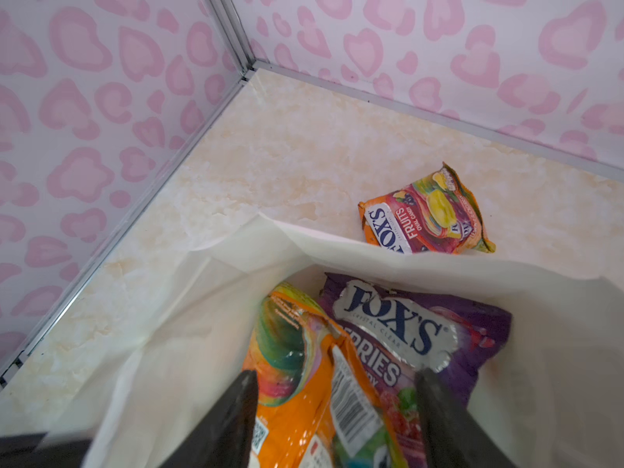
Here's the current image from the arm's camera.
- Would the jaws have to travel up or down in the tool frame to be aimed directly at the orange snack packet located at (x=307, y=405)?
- Down
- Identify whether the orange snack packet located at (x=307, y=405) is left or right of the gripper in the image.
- Left
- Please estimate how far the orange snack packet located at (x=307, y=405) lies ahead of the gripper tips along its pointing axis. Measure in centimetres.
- 1.8 centimetres
